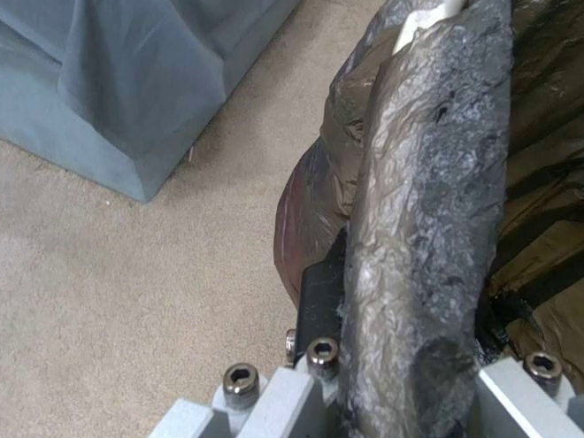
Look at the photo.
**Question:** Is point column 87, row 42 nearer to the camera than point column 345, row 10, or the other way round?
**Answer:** point column 87, row 42

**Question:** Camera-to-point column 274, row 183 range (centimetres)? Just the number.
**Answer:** 69.6

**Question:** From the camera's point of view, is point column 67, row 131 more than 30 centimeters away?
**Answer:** yep

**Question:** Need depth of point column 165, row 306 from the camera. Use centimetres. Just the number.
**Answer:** 59.3

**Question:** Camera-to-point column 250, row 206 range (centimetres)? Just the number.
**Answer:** 67.5

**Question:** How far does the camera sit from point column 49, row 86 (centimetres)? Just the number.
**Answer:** 60.8

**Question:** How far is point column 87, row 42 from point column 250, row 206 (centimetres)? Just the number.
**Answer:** 28.3

